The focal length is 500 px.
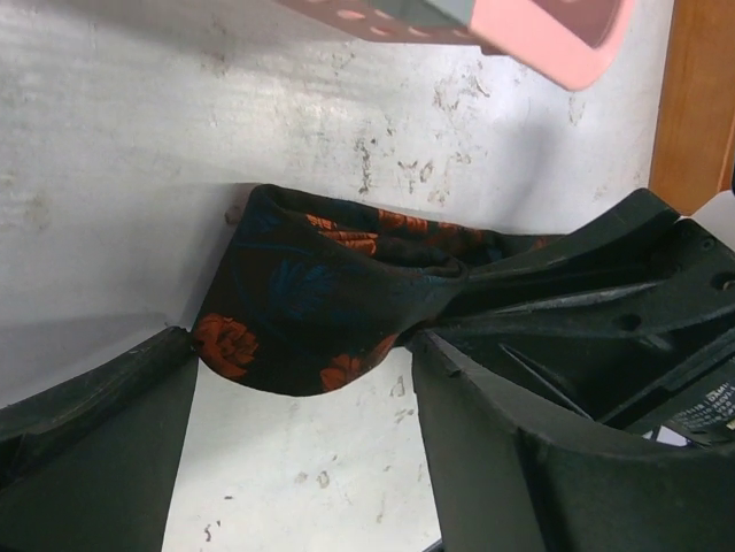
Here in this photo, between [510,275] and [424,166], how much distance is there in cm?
6.0

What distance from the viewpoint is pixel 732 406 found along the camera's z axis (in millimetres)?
220

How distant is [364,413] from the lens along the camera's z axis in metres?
0.249

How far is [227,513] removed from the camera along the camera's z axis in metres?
0.200

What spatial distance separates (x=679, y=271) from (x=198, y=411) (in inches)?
7.69

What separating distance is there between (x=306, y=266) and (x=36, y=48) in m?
0.086

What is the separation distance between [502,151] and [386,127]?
9.1 cm

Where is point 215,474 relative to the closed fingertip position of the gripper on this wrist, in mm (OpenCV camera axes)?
(-39, 59, 40)

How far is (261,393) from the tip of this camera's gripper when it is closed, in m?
0.058

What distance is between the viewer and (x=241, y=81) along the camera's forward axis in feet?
0.490

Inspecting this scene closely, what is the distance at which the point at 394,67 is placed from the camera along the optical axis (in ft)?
0.637

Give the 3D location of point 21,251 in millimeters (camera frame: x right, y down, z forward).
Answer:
(-89, -6, 118)

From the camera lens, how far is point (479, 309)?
219 mm

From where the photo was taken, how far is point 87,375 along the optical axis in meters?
0.097

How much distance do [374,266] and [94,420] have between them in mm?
89

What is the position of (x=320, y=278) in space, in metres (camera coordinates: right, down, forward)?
(-0.014, 0.001, 0.145)

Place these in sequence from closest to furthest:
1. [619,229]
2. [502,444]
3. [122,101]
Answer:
[502,444]
[122,101]
[619,229]

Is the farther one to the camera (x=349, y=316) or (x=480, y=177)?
(x=480, y=177)

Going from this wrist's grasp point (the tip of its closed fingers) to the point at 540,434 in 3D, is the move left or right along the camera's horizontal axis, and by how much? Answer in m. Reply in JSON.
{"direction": "right", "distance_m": 0.045}

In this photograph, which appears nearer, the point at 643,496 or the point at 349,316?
the point at 643,496

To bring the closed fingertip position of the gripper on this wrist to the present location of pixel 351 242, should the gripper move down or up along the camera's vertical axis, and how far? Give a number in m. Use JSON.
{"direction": "up", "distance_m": 0.031}

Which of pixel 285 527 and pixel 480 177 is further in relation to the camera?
pixel 480 177

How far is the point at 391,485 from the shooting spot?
289 mm

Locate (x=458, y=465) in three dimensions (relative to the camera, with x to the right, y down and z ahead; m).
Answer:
(0.018, 0.037, 0.100)

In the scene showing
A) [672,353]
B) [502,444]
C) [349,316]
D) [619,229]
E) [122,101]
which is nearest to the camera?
[502,444]

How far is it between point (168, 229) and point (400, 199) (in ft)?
0.349

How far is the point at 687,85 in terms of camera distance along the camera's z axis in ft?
1.285
